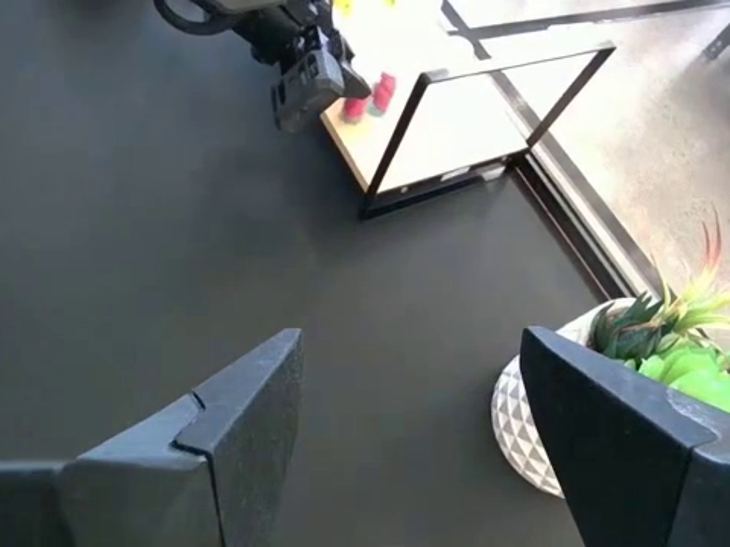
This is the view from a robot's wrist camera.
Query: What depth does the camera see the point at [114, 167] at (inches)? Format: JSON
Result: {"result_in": 17.3}
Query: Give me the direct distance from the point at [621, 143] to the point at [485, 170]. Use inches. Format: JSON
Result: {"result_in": 71.7}
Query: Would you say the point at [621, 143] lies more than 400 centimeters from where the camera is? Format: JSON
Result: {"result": false}
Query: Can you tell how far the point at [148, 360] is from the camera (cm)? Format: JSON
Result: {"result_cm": 37.3}
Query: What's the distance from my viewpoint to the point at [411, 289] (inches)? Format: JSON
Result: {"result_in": 18.1}
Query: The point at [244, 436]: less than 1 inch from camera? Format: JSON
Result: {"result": false}
